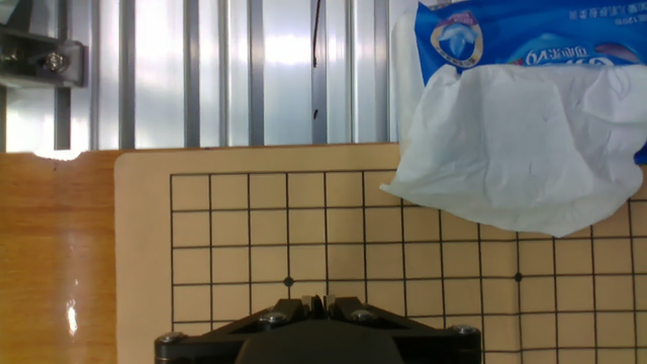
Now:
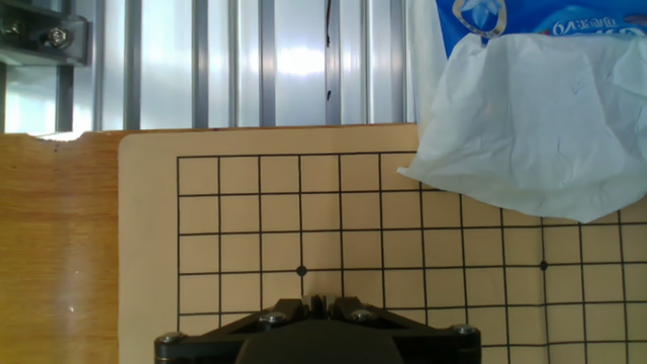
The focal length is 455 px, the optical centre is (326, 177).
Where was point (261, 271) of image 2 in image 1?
[250, 282]
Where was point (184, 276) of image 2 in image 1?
[177, 287]
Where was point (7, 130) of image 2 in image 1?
[8, 150]
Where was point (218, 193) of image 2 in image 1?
[210, 209]
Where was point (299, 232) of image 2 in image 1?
[287, 245]
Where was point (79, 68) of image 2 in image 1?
[76, 89]
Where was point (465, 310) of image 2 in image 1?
[443, 319]
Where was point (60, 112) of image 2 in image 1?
[58, 131]
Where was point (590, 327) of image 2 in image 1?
[562, 334]
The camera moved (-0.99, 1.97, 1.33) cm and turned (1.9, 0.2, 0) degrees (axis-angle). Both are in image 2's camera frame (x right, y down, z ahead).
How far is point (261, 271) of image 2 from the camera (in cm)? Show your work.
In image 1: (250, 282)
Lens distortion: small
Corrected for the turn = (250, 282) rotated by (-1.9, -0.2, 0) degrees = (248, 298)
Parallax in y = 298 - 271 = 27 px
Pixels from centre = 298 - 177 = 121 px
Depth = (focal length * move down - pixels from centre * move ahead) / parallax = (455 * 1.97 - 121 * 1.33) / 27 = (896.35 - 160.93) / 27 = 735.42 / 27 = 27.2 cm
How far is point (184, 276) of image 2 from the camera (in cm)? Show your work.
In image 1: (177, 287)
Lens distortion: small
Corrected for the turn = (177, 287) rotated by (-1.9, -0.2, 0) degrees = (174, 303)
Parallax in y = 303 - 276 = 27 px
Pixels from centre = 303 - 177 = 126 px
Depth = (focal length * move down - pixels from centre * move ahead) / parallax = (455 * 1.97 - 126 * 1.33) / 27 = (896.35 - 167.58) / 27 = 728.77 / 27 = 27.0 cm
